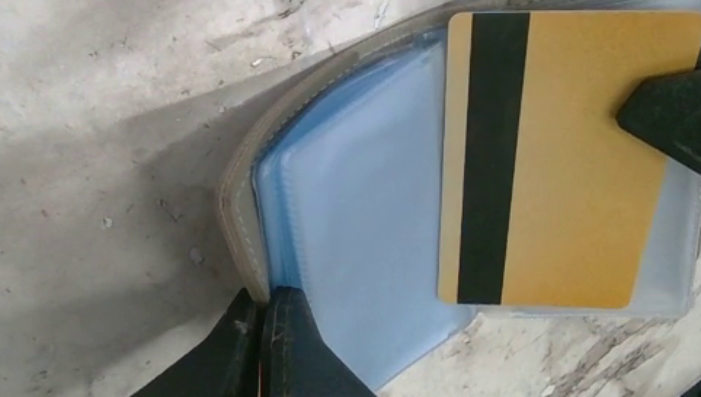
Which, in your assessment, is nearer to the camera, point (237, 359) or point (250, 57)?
point (237, 359)

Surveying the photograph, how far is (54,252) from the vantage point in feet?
0.412

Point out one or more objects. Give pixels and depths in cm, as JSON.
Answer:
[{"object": "holder", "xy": [338, 201], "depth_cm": 14.3}]

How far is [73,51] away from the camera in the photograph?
115 millimetres

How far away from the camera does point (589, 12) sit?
0.147m

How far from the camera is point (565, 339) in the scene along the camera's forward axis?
0.267 m

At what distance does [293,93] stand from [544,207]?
72 mm

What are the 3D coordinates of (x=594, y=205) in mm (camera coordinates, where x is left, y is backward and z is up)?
(-61, -165, -2)

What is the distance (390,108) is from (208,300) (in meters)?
0.064

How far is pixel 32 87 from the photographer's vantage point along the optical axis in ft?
0.370

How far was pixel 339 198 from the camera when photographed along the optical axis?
0.468 ft

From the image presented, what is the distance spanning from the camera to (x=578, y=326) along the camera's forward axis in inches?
10.59

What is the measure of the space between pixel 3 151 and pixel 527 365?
211 mm

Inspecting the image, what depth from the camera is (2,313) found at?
4.85 inches

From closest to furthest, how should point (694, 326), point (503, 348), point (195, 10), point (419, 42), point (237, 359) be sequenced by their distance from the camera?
point (237, 359) < point (195, 10) < point (419, 42) < point (503, 348) < point (694, 326)

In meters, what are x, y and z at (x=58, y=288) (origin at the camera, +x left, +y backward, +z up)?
(0.062, -0.129, -0.019)

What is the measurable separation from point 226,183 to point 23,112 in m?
0.041

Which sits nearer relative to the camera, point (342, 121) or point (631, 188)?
point (342, 121)
